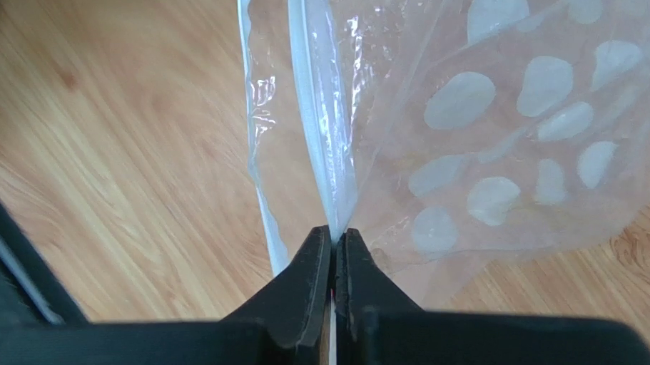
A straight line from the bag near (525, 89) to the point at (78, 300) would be 0.377 m long.
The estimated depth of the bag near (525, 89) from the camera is 0.293 m.
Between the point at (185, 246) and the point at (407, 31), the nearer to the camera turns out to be the point at (407, 31).
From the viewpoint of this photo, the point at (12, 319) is 0.390 m away.
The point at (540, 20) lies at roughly 0.289 m from the camera.
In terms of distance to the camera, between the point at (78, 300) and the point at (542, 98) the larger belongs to the point at (78, 300).
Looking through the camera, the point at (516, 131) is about 0.295 m away.
